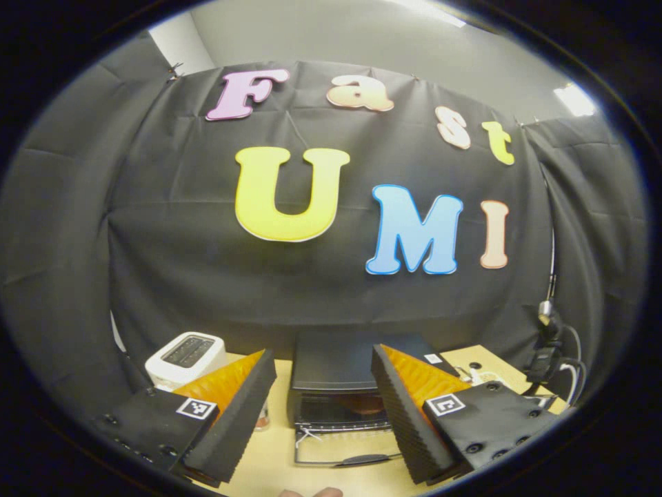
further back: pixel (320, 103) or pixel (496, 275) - pixel (496, 275)
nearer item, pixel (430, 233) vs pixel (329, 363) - pixel (329, 363)
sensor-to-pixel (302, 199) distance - 65.4 cm
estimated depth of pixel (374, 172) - 66.3 cm
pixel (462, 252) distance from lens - 70.9 cm
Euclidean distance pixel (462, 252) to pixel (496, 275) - 24.6 cm
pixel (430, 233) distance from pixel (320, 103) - 64.8 cm
